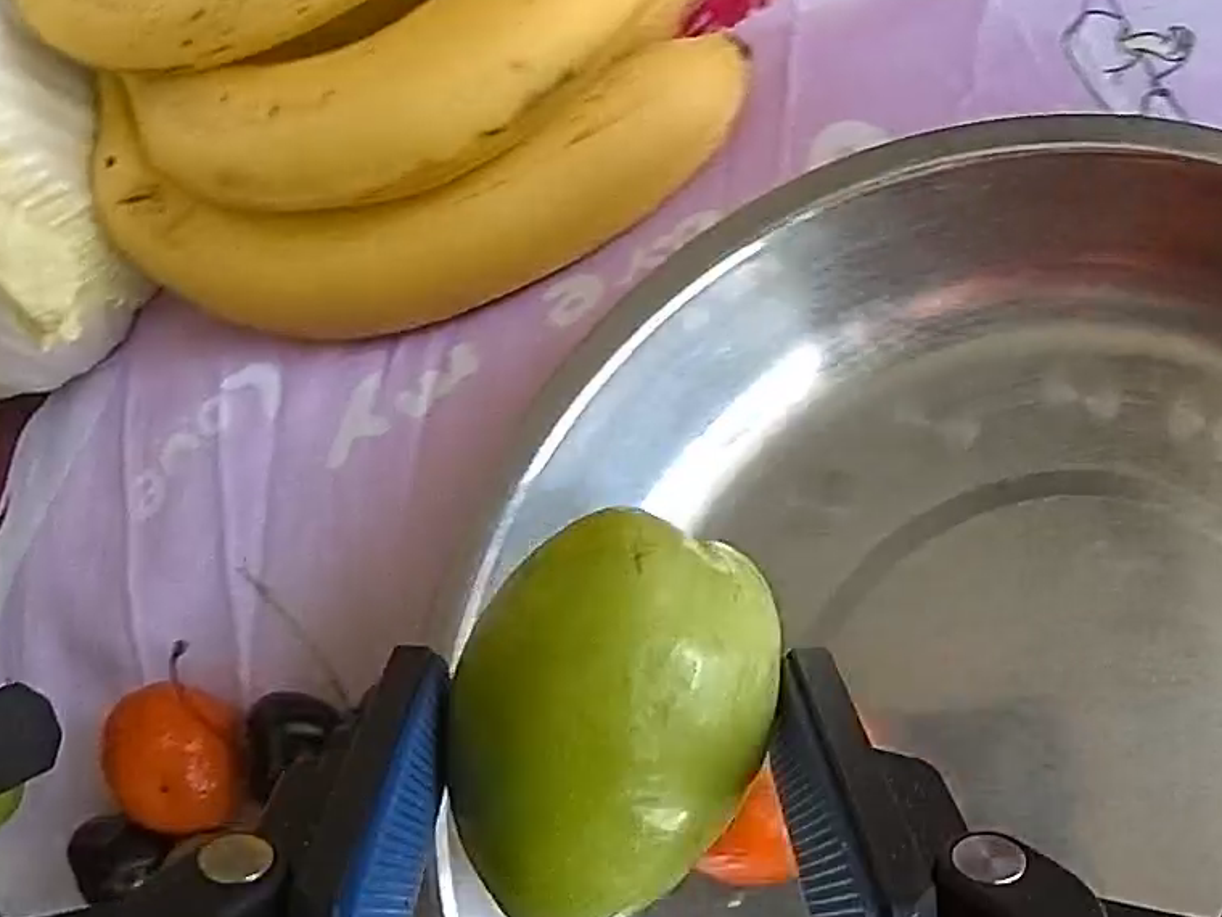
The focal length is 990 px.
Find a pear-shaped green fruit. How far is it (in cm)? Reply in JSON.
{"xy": [611, 703], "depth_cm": 10.5}
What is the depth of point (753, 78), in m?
0.24
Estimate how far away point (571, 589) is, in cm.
11.3
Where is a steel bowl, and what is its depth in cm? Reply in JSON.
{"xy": [1174, 501], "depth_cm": 16.9}
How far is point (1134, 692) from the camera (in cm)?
16.0
